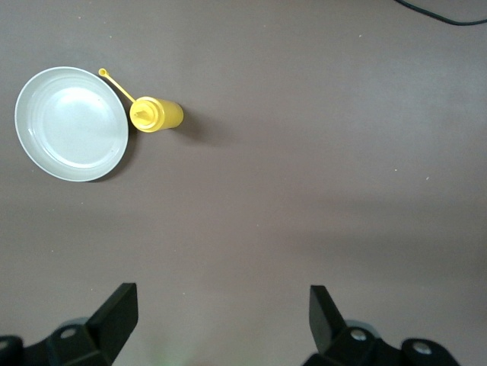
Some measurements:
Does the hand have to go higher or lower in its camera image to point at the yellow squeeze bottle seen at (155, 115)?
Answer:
up
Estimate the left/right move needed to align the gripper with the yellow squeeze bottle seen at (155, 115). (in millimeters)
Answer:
left: 107 millimetres
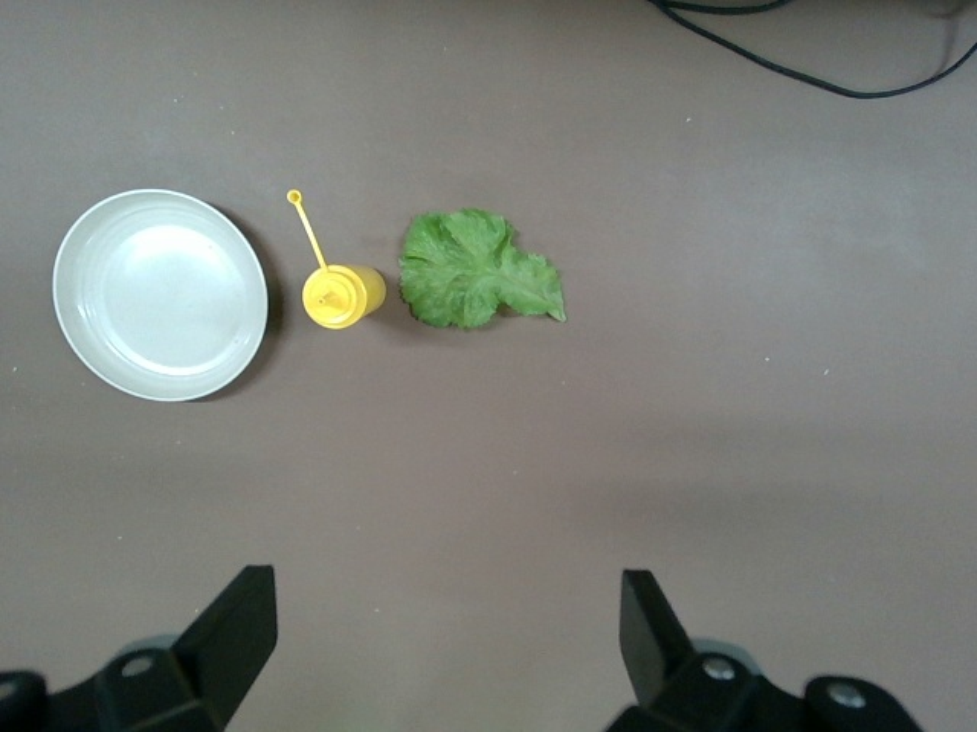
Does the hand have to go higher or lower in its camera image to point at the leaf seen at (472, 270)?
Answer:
up
